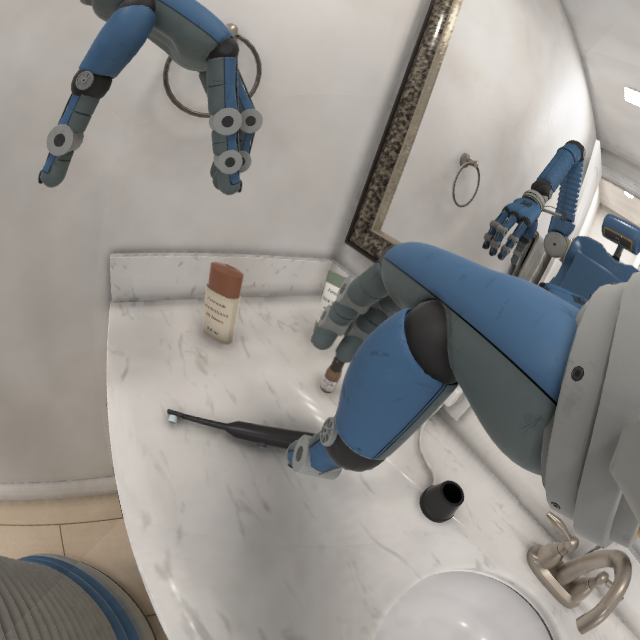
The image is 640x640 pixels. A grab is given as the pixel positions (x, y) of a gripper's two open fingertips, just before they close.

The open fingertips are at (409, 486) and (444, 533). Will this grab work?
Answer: No

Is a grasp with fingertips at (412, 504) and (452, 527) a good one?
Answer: No

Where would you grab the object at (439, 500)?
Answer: [[419, 491], [456, 515]]

